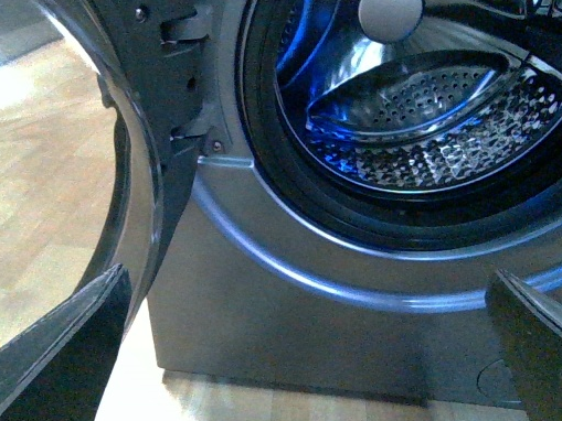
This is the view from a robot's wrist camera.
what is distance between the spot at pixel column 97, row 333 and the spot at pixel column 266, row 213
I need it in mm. approx. 401 millimetres
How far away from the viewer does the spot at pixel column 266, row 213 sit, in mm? approx. 483 millimetres
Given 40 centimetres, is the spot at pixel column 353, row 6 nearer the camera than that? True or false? false
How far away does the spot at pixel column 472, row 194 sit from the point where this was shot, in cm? approx. 54.2 centimetres
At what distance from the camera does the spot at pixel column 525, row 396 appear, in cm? approx. 8.9 centimetres
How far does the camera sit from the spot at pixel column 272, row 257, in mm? approx. 517 millimetres
